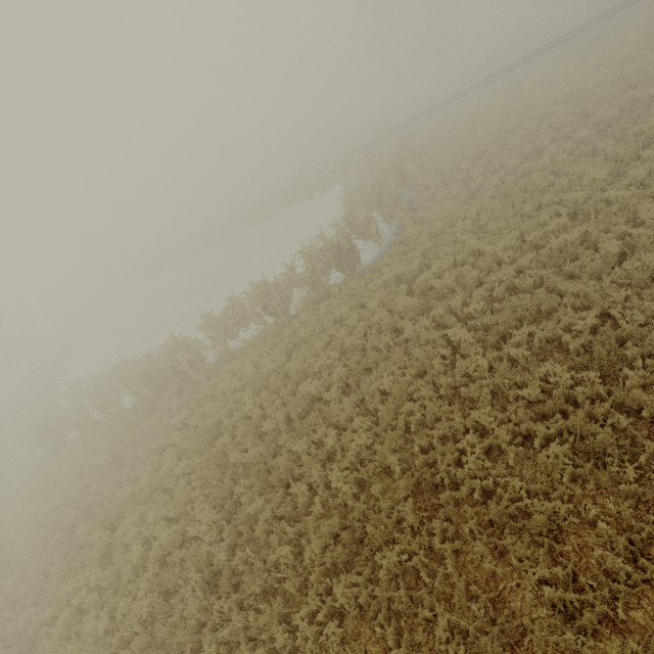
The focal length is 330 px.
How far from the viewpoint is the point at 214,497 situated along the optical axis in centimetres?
920

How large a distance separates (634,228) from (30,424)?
103 feet

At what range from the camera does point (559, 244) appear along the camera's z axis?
30.9 ft

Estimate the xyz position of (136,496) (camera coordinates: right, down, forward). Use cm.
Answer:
(-683, 606, 1171)

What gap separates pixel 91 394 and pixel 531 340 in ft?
70.2

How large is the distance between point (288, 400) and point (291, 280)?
8335 millimetres

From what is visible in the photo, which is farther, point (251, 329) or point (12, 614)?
point (251, 329)

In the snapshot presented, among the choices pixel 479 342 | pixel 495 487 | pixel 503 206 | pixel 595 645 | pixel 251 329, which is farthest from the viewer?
pixel 251 329

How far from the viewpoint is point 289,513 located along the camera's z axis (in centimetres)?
791

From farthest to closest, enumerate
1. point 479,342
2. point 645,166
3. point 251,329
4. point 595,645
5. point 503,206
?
point 251,329, point 503,206, point 645,166, point 479,342, point 595,645

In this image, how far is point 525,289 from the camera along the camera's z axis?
9320mm

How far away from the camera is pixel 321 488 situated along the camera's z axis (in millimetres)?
7848

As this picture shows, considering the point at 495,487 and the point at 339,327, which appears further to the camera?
the point at 339,327

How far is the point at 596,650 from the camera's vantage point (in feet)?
14.2

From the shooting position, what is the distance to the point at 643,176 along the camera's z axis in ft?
31.7

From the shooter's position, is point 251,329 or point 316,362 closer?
point 316,362

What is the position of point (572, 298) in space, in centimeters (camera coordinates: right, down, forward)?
(596, -68, 793)

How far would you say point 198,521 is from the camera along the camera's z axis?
9.37m

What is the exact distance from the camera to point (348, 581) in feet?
20.3

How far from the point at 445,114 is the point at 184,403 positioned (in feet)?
95.5

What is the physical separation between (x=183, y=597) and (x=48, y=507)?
10689 mm

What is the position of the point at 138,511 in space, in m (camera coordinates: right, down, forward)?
(-6.04, 5.91, 10.48)

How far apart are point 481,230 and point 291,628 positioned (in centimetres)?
1342
